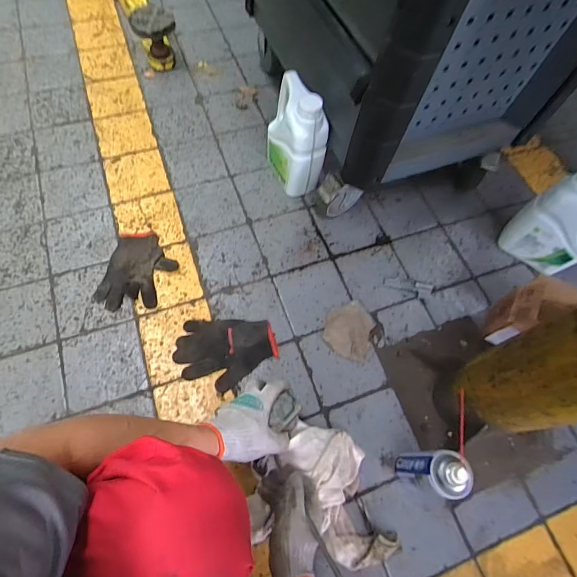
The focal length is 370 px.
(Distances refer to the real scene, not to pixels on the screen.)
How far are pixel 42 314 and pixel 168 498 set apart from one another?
63.3cm

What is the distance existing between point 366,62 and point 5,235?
2.739 ft

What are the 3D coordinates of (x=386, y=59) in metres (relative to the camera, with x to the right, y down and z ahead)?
(0.142, -0.337, 0.544)

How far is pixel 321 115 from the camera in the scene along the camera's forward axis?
0.757 metres

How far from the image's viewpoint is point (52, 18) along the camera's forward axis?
1.135 metres

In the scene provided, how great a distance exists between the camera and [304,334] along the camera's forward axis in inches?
31.17

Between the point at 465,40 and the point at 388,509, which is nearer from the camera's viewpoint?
the point at 465,40

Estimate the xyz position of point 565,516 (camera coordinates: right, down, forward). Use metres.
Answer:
(0.492, 0.407, 0.690)

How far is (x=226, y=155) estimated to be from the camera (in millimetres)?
972

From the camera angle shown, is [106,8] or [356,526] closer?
[356,526]

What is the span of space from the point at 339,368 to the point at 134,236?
54.9cm

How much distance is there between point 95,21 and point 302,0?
2.679 ft

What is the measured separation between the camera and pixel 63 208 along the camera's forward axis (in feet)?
2.768

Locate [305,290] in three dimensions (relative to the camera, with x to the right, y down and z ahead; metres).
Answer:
(0.036, 0.004, 0.836)

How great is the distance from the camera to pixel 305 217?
92.3cm

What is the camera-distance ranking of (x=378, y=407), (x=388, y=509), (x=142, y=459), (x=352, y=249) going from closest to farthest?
(x=142, y=459)
(x=388, y=509)
(x=378, y=407)
(x=352, y=249)

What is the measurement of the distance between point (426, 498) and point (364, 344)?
29.4cm

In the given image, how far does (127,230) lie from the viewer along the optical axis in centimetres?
83.8

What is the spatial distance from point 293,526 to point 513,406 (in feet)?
1.203

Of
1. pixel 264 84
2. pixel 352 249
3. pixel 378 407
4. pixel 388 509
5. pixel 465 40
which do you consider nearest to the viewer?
pixel 465 40

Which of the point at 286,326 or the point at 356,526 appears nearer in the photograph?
the point at 356,526

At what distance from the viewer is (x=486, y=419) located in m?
0.624

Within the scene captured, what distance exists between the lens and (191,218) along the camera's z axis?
0.880 meters
